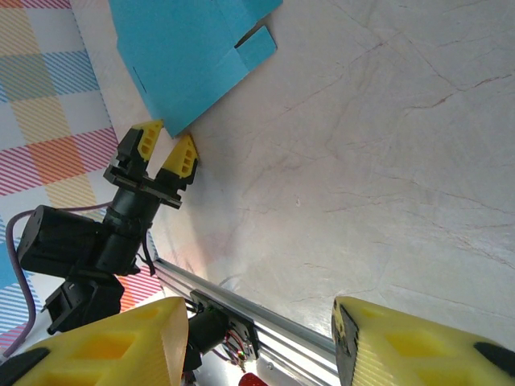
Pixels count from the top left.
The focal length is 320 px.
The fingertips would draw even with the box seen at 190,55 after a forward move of 30.1 cm.
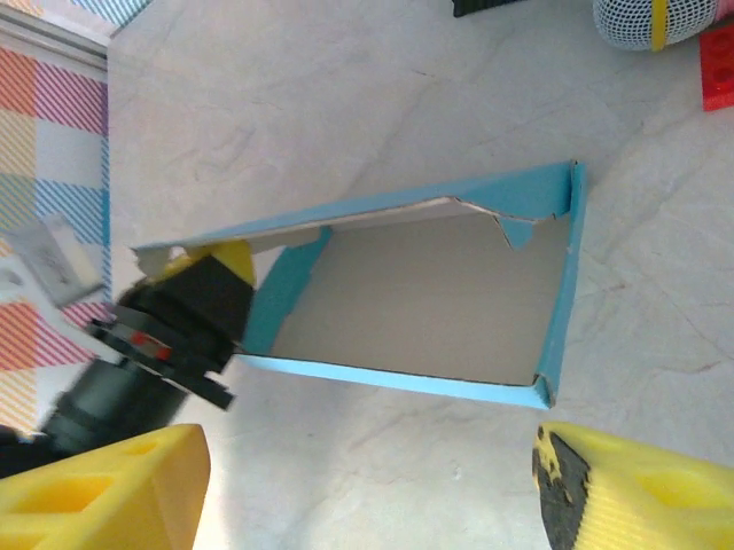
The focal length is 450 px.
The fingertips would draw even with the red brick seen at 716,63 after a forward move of 16.2 cm.
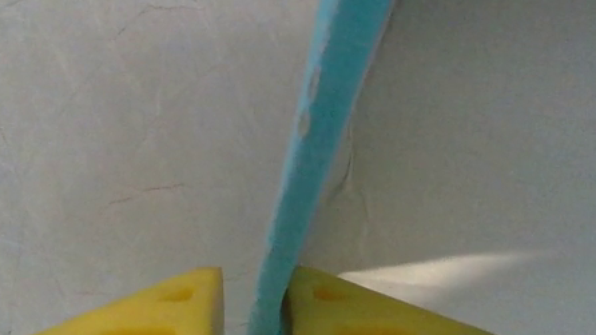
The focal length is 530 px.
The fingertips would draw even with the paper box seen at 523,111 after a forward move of 5.0 cm.
